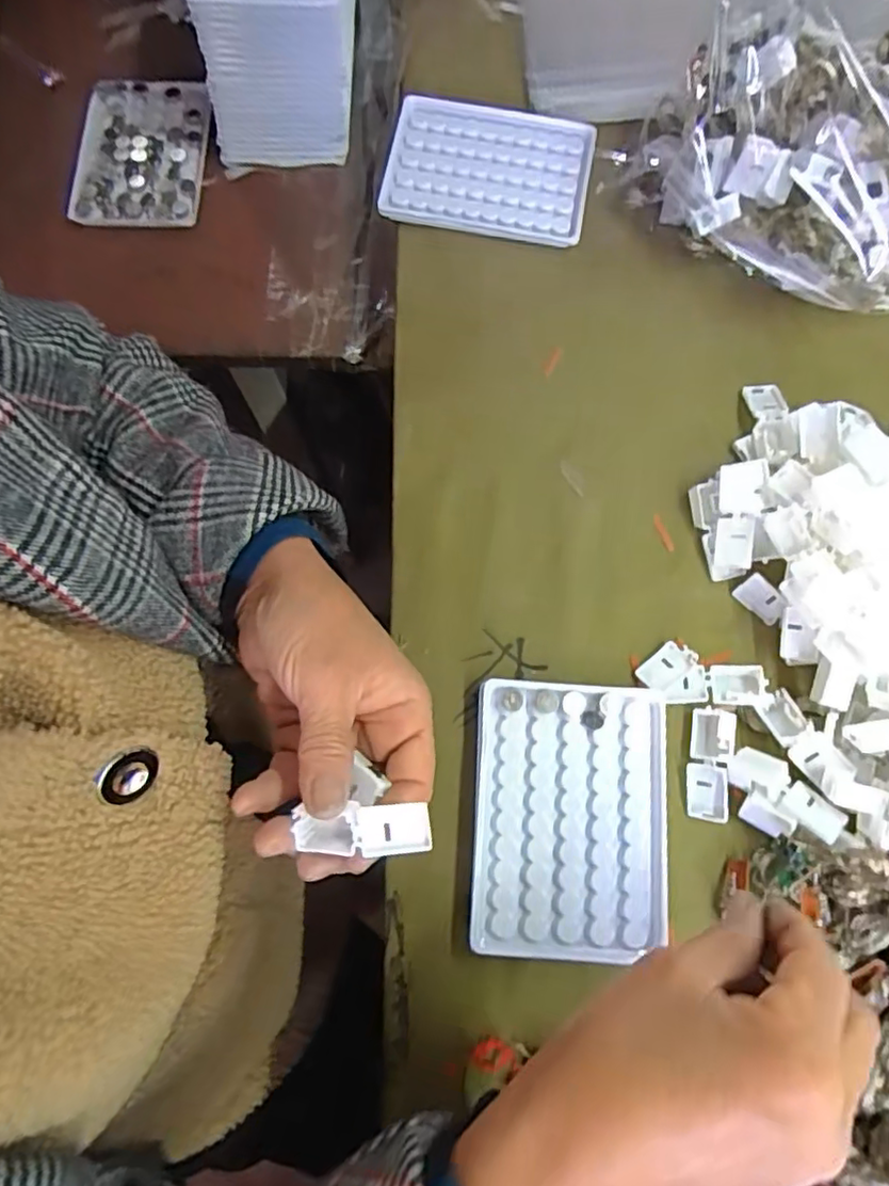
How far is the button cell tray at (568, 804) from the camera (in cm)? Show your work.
Edges: (568, 685), (568, 961)
Physical size: about 14.1 cm
Size in the image = 961 - 685 = 276 px
Focal length: about 650 px
Distance = focal length * physical size / size in the image = 650 * 14.1 / 276 = 33.2 cm
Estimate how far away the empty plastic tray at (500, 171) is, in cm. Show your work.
Edges: (388, 155), (587, 188)
Physical size: about 13.1 cm
Size in the image = sqrt((587 - 388)^2 + (188 - 155)^2) = 202 px
Distance = focal length * physical size / size in the image = 650 * 13.1 / 202 = 42.2 cm
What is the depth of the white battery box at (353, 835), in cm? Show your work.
Edges: (291, 831), (431, 831)
Physical size: about 5.6 cm
Size in the image = 431 - 291 = 140 px
Distance = focal length * physical size / size in the image = 650 * 5.6 / 140 = 26.0 cm
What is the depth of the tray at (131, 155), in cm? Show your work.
Edges: (139, 80), (139, 228)
Physical size: about 10.9 cm
Size in the image = 228 - 80 = 148 px
Distance = focal length * physical size / size in the image = 650 * 10.9 / 148 = 47.9 cm
